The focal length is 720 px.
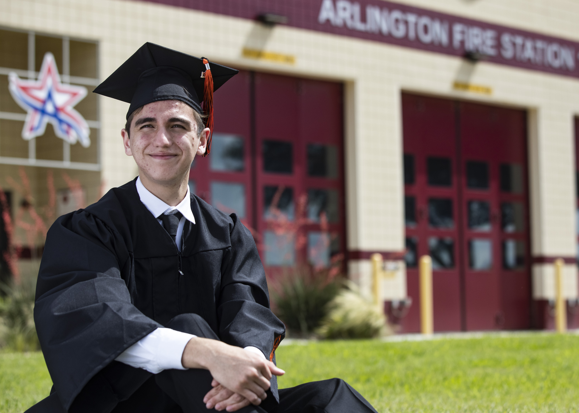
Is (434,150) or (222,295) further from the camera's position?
(434,150)

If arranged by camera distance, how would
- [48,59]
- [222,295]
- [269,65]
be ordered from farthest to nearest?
[269,65], [48,59], [222,295]

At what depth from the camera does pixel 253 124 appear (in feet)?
34.7

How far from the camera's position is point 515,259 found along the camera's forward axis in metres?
13.0

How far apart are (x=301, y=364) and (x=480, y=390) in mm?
1737

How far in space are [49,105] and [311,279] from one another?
165 inches

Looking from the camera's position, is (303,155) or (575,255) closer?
(303,155)

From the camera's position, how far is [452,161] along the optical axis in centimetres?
1229

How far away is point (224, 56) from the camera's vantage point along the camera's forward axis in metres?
10.2

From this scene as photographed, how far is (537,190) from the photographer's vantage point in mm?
13062

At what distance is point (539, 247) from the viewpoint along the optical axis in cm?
1295

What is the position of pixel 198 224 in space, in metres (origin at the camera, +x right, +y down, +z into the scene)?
(-0.33, 0.06, 2.59)

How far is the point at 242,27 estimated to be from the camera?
10.4m

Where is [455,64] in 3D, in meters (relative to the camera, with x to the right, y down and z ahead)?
(2.86, -2.44, 12.34)

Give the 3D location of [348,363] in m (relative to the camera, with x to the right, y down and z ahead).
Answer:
(0.53, 1.42, 6.51)

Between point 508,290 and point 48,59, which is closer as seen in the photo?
point 48,59

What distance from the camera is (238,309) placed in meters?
2.50

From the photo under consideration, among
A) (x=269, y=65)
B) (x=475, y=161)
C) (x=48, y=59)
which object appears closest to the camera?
(x=48, y=59)

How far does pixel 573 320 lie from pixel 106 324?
40.9 ft

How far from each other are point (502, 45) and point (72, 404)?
1220 centimetres

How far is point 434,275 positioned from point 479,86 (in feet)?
11.4

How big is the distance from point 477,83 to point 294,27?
3.71 m

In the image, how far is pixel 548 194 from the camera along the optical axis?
13094mm
